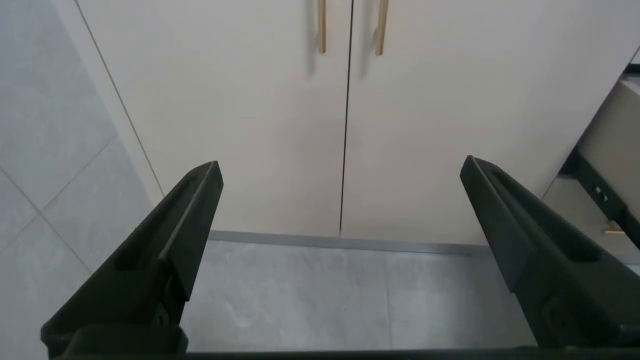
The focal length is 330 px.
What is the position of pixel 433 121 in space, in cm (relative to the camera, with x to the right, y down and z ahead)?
(19.7, -10.7, 54.9)

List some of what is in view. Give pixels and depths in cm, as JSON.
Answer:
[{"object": "cabinet doors", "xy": [354, 100], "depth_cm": 53.2}]

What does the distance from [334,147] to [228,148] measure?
20.1cm

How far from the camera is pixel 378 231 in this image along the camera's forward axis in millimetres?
765

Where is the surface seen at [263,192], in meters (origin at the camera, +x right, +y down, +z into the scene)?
(-0.116, 0.018, 0.697)

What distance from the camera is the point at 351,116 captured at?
553 mm

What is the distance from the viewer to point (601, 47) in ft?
1.47

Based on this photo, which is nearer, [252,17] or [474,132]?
[252,17]

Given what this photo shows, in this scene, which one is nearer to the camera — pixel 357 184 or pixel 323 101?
pixel 323 101

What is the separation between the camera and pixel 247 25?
46.1 cm

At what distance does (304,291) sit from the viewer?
0.80 meters

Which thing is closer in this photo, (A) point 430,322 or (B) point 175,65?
(B) point 175,65

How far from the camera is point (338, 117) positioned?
1.824 ft

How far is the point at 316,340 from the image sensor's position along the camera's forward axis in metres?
0.71

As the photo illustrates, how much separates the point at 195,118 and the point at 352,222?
401mm

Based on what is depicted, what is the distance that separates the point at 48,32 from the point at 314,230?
1.948 feet

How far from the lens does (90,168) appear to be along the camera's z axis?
0.56 m

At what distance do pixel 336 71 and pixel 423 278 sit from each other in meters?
0.58
